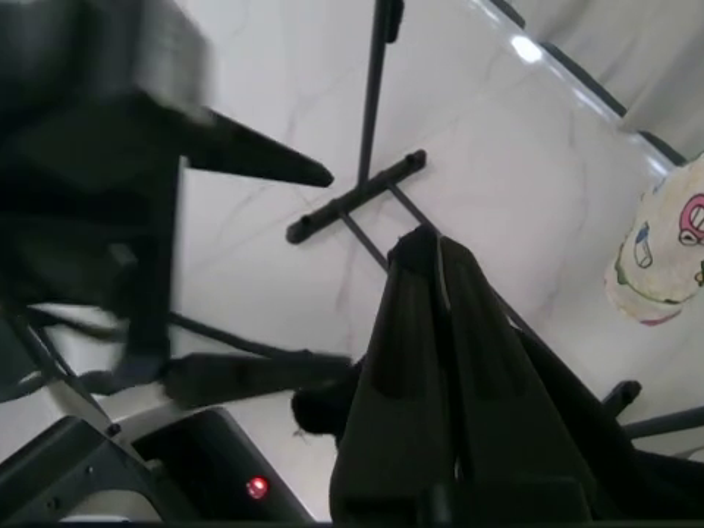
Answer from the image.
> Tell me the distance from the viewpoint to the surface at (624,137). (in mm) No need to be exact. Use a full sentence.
Looking through the camera, the surface at (624,137) is about 1288mm away.
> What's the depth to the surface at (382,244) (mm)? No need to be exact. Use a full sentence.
Along the camera's viewing axis, the surface at (382,244) is 1097mm out.
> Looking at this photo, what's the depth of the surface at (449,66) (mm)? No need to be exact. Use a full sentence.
The surface at (449,66) sits 1356mm from the camera.
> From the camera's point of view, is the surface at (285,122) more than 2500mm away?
no
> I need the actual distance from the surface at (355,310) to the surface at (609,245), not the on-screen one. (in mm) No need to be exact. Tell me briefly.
Straight-line distance, the surface at (355,310) to the surface at (609,245): 664mm.
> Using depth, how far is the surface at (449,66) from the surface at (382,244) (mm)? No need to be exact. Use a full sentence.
The segment joining the surface at (449,66) and the surface at (382,244) has a length of 624mm.
